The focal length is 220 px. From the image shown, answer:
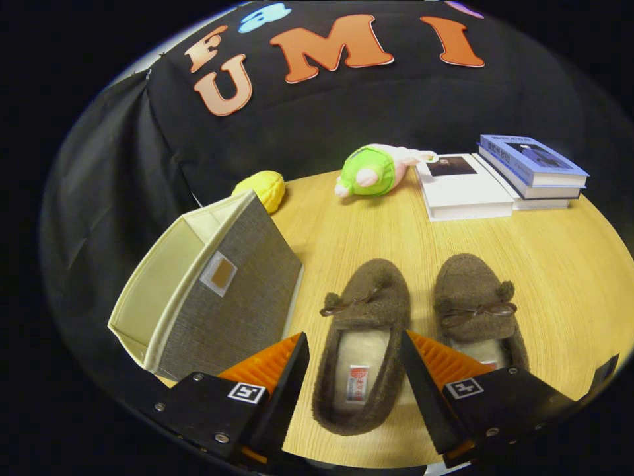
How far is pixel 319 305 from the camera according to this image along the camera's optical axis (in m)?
0.298

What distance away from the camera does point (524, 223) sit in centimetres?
24.3

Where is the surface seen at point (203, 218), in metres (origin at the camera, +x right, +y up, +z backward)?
(-0.197, 0.040, -0.338)

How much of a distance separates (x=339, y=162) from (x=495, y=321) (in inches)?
28.36

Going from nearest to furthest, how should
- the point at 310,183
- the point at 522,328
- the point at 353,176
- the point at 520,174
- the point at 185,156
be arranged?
the point at 522,328 < the point at 520,174 < the point at 353,176 < the point at 310,183 < the point at 185,156

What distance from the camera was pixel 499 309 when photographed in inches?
4.71

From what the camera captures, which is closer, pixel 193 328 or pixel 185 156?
pixel 193 328

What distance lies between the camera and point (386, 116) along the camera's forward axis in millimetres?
550

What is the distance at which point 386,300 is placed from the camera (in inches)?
7.75

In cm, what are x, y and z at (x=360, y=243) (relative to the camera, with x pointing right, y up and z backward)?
(7.5, -1.1, -37.0)

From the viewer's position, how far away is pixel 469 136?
0.492m

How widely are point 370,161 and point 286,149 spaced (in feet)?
1.526

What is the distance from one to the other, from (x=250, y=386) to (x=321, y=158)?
77.3 cm

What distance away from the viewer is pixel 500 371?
4.9cm

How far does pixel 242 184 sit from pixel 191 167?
58.2 cm

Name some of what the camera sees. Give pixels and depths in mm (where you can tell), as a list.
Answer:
- open storage box (214, 291): 192 mm
- round wooden table (571, 264)

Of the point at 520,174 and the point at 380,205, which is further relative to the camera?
the point at 380,205

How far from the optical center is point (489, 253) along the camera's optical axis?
0.241 meters
